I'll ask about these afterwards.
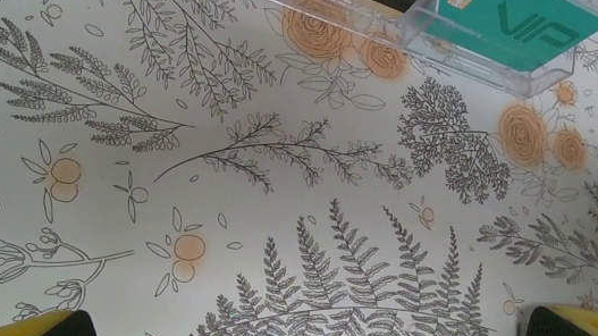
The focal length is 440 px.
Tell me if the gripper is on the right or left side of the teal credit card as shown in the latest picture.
Left
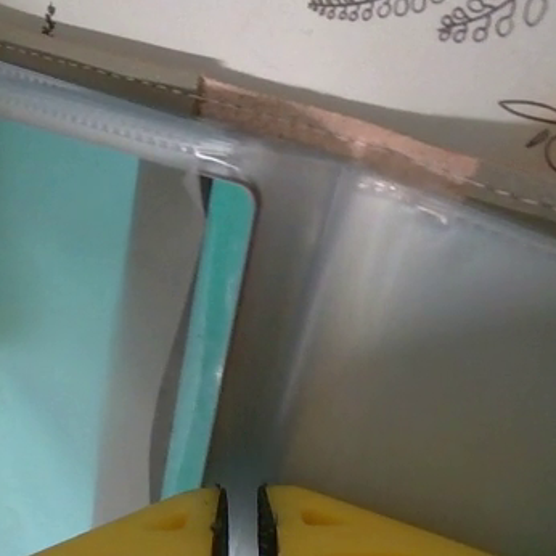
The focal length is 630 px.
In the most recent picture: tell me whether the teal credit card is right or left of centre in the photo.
Left
